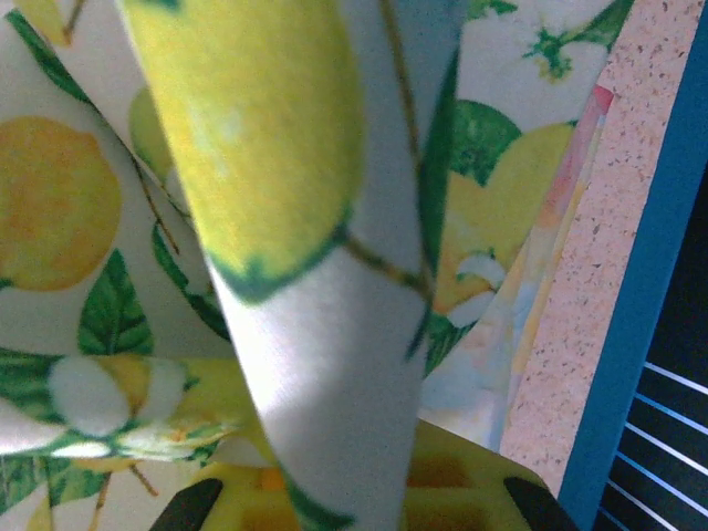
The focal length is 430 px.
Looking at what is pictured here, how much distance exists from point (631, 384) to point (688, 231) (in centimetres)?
8.5

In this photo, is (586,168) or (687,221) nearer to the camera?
(586,168)

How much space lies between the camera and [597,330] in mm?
202

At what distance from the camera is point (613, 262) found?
7.69 inches

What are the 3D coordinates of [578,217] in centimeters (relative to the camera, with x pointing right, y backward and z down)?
(9.3, -18.1, -2.2)

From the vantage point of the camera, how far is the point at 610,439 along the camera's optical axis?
238 mm

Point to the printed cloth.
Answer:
(320, 332)

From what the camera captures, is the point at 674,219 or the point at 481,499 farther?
the point at 674,219

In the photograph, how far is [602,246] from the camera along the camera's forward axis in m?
0.190

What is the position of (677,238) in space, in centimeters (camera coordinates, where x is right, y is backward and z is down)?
(16.2, -21.6, -1.6)

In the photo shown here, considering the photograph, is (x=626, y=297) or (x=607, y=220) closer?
(x=607, y=220)

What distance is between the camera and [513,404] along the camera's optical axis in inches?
7.54

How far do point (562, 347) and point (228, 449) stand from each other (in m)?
0.170

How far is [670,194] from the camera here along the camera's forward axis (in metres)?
0.206

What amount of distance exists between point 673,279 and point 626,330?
1.43 inches

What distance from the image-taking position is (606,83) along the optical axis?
0.558ft

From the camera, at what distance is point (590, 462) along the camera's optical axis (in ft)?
0.773

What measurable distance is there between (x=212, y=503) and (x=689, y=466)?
247 millimetres
